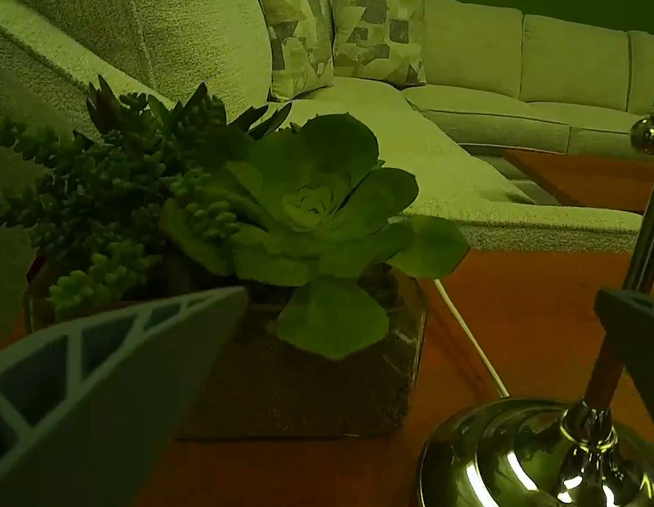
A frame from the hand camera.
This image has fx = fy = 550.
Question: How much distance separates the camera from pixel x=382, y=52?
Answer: Approx. 210.8 centimetres.

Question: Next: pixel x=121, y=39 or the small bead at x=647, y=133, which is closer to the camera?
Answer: The small bead at x=647, y=133.

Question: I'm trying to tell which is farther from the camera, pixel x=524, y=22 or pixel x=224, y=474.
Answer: Pixel x=524, y=22.

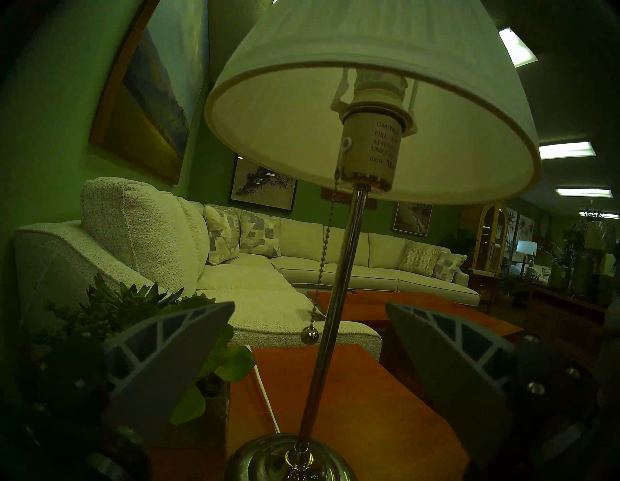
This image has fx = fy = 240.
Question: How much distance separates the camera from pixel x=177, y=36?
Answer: Approx. 97.0 centimetres.

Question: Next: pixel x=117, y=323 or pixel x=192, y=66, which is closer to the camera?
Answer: Pixel x=117, y=323.

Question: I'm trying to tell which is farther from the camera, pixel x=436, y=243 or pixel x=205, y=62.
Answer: Pixel x=436, y=243.

